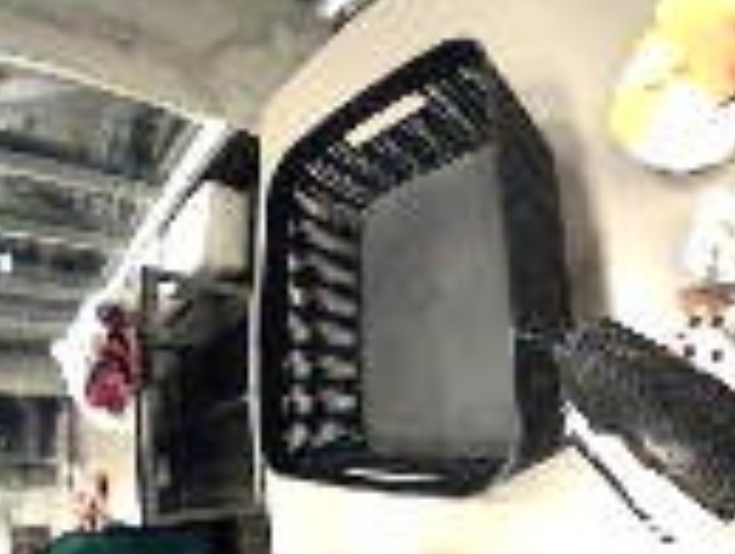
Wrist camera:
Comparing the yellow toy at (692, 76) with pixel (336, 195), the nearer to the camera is the yellow toy at (692, 76).
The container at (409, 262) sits 51 centimetres from the camera.
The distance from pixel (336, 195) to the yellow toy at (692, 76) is 41 centimetres.
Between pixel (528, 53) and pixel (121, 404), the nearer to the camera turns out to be pixel (528, 53).
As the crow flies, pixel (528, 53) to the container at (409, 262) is 28 centimetres.
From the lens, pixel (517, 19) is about 49 centimetres away.
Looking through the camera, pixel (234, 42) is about 145 centimetres away.
